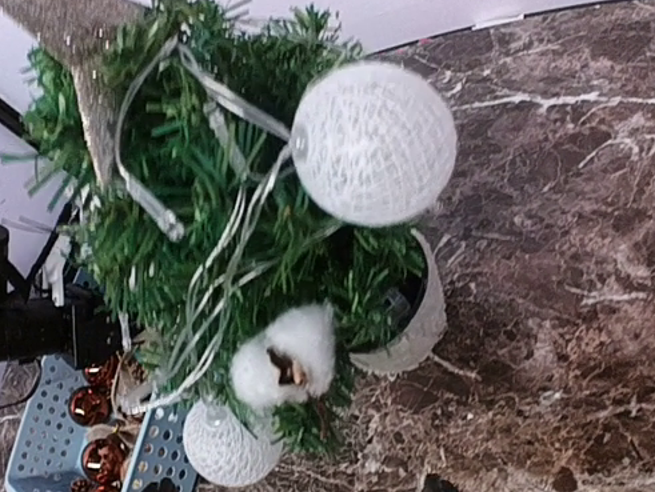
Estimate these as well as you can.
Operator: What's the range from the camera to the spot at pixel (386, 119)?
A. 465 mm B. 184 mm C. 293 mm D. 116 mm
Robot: D. 116 mm
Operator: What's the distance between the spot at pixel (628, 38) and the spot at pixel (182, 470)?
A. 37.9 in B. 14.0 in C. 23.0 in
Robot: C. 23.0 in
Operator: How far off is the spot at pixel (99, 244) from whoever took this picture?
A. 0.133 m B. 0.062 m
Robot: A. 0.133 m
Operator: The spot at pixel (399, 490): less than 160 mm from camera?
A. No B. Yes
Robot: A. No
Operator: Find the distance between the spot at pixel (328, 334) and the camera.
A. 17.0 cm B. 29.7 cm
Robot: A. 17.0 cm
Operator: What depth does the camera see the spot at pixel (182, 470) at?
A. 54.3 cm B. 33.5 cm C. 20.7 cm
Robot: B. 33.5 cm
